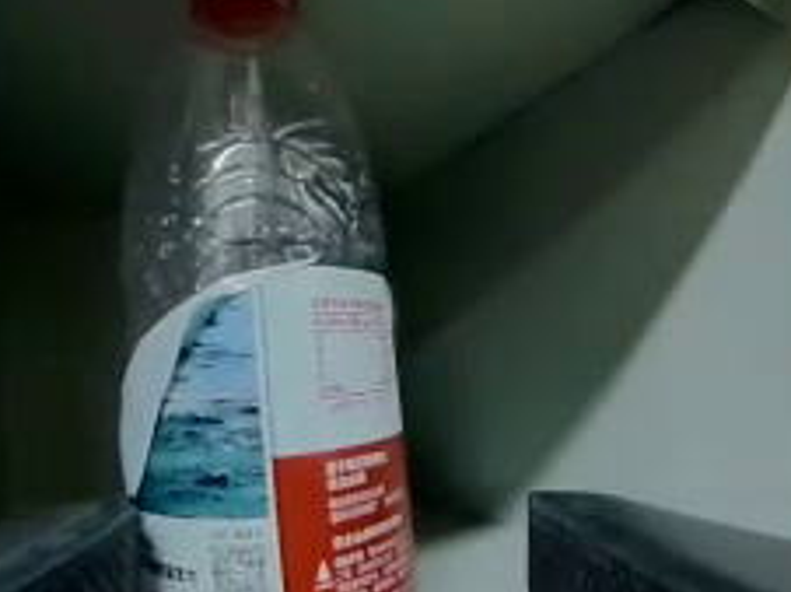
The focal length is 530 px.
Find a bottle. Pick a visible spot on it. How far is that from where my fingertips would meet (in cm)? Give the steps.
Where the fingertips would meet: pixel (374, 500), depth ≈ 11.0 cm
Bottle: pixel (260, 446), depth ≈ 9.1 cm
Forward = object depth − fingertip depth = 9.1 − 11.0 = -1.9 cm
Right of the fingertips ≈ -2.2 cm
Down from the fingertips ≈ -2.0 cm
Total distance = √(forward² + right² + down²) = √((-1.9)² + (-2.2)² + (-2.0)²) = 3.5 cm
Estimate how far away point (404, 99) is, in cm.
25.0
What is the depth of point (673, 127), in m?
0.20
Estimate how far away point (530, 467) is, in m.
0.27
